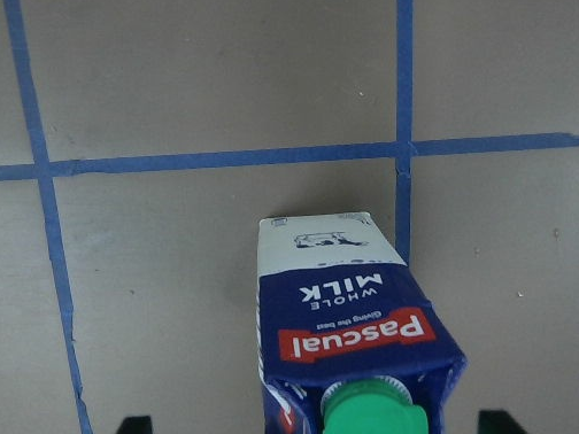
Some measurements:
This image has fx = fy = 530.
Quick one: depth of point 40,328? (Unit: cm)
~37.9cm
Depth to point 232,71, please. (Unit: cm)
~33.7cm
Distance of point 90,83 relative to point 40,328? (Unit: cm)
~17.9cm
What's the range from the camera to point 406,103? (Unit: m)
~0.345m
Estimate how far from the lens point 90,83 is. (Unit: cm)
~33.6cm
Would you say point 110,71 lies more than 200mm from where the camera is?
Yep
